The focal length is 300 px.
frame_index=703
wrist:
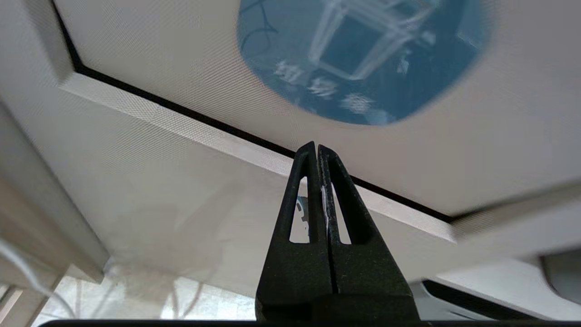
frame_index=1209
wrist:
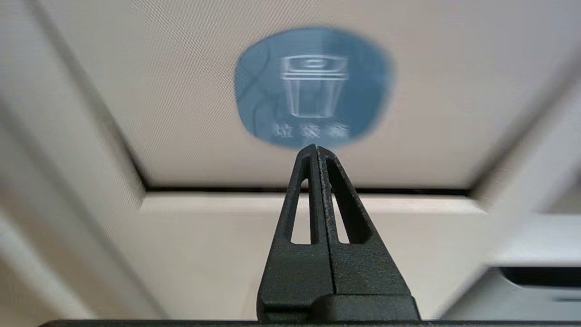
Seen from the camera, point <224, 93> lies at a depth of 19.3 centimeters.
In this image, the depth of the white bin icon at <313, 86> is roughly 19.0 centimeters.
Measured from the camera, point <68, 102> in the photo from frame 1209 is 19.2 centimeters away.
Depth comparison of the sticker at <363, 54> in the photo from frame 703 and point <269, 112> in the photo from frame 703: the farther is point <269, 112> in the photo from frame 703.
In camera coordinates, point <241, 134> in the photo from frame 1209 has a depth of 21.8 centimeters.
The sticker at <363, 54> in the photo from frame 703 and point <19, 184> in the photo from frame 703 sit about 30.2 centimeters from each other.
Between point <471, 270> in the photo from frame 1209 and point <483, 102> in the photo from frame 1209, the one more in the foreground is point <483, 102> in the photo from frame 1209.
